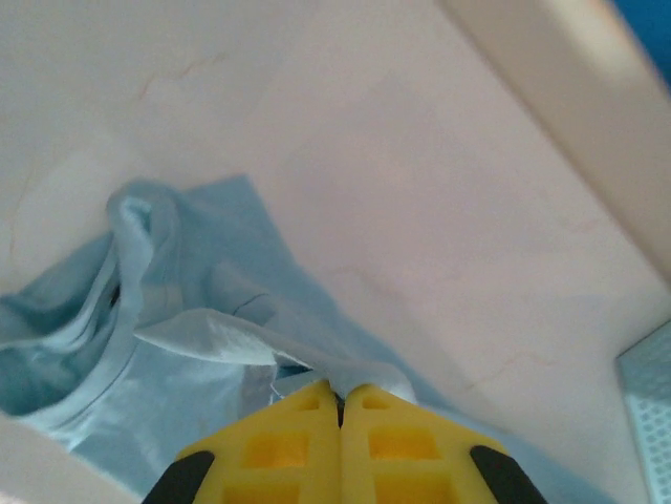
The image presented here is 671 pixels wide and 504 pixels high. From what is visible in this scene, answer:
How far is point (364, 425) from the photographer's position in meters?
0.07

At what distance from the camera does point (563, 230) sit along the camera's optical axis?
0.50 m

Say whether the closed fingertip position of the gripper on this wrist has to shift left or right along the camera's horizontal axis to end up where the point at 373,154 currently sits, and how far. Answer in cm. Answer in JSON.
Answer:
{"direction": "right", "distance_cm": 3.5}

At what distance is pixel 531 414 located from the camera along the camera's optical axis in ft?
1.53

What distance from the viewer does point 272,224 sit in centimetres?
35.1

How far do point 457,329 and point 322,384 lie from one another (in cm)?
36.7

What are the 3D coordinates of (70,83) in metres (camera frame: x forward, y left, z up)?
(0.294, 0.191, 0.121)

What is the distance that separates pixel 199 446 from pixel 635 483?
68.7cm

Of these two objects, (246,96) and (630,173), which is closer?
(246,96)

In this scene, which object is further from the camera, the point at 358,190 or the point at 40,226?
the point at 358,190

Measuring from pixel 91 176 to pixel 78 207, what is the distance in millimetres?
24

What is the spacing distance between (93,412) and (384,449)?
11.50 inches

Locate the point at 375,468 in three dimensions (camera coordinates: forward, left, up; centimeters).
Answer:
(5.9, -0.6, -3.1)

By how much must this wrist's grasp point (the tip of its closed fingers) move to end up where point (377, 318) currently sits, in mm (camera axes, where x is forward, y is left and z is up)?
(295, -38, -28)

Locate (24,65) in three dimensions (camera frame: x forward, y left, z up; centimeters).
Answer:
(28.4, 21.6, 12.9)

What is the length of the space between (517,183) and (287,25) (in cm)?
30.1

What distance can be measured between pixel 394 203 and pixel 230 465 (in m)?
0.36

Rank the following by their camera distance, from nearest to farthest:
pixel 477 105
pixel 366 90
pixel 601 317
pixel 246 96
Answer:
pixel 246 96 < pixel 366 90 < pixel 477 105 < pixel 601 317

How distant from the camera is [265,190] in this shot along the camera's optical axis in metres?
0.35

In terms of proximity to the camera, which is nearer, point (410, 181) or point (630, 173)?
point (410, 181)

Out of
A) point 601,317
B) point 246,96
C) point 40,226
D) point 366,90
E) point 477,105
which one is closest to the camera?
point 40,226

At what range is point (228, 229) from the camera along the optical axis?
335 millimetres

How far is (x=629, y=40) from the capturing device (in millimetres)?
366

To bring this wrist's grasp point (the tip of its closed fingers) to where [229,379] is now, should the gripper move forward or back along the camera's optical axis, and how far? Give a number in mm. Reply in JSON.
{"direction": "forward", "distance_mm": 235}

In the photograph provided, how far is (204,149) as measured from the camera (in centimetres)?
33.1

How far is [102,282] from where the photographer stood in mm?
280

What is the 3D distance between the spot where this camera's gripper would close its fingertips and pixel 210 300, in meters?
0.24
